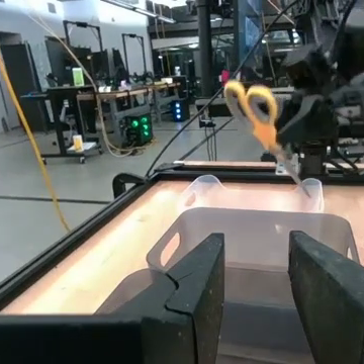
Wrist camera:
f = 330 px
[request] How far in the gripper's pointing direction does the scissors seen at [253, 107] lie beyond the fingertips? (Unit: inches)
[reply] 11.8 in
